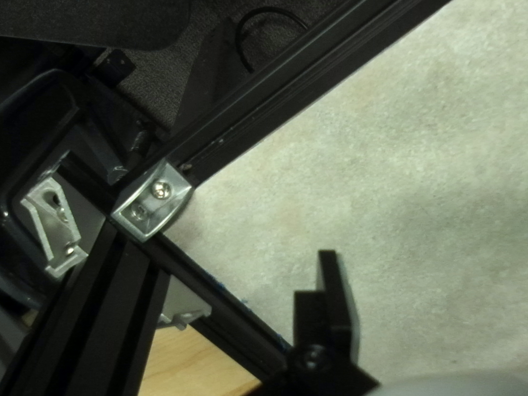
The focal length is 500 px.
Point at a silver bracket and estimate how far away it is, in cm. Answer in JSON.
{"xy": [152, 198], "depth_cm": 22.6}
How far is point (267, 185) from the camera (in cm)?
23.1
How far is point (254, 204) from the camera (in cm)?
23.7
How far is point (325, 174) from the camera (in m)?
0.227
